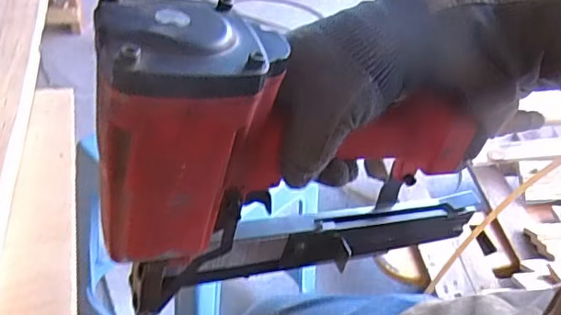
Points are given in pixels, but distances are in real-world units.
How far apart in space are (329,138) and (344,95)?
0.086 feet

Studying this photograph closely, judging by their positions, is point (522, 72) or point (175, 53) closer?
point (175, 53)

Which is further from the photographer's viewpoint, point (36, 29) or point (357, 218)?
point (36, 29)

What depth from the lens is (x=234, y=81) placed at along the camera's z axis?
0.25 m

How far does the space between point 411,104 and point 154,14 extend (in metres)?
0.17

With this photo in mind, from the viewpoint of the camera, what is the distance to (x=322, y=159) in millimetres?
316

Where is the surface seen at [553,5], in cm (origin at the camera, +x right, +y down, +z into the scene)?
(18.4, -10.3, 34.3)

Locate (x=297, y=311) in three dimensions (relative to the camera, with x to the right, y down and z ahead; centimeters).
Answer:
(2.1, 18.0, 64.2)

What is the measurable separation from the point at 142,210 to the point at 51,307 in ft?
0.83

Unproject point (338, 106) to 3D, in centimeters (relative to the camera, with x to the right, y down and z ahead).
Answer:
(3.3, -2.9, 30.2)

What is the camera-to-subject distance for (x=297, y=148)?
315 millimetres

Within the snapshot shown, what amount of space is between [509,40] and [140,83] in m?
0.24

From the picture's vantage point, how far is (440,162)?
37.3 cm

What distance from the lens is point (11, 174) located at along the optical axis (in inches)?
22.91

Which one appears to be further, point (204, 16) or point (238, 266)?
point (238, 266)

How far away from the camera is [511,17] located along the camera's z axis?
336mm

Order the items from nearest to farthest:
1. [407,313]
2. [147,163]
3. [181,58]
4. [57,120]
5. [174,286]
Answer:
[181,58]
[147,163]
[174,286]
[407,313]
[57,120]

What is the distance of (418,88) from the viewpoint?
1.128 feet

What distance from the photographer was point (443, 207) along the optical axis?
480 millimetres

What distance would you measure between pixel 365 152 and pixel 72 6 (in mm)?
1660

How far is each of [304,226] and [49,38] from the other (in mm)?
1531

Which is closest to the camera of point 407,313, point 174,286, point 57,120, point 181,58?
point 181,58

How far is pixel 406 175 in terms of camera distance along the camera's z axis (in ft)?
1.38
